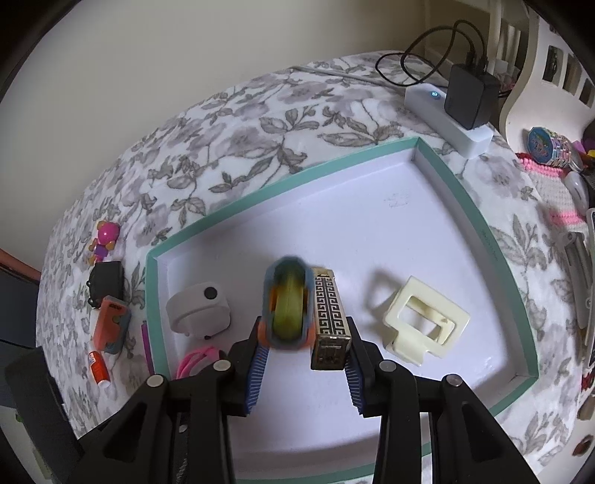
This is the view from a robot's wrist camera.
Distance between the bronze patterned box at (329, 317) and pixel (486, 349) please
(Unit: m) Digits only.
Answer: 0.142
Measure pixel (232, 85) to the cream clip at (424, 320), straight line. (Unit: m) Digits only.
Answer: 0.495
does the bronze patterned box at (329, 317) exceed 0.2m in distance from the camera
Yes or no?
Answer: no
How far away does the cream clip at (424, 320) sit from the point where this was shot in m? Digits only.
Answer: 0.149
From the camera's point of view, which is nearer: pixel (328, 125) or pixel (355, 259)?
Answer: pixel (355, 259)
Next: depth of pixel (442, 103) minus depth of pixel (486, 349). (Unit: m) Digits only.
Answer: 0.052
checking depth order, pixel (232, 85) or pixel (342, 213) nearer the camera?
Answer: pixel (342, 213)
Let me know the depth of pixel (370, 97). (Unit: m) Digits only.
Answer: 0.239
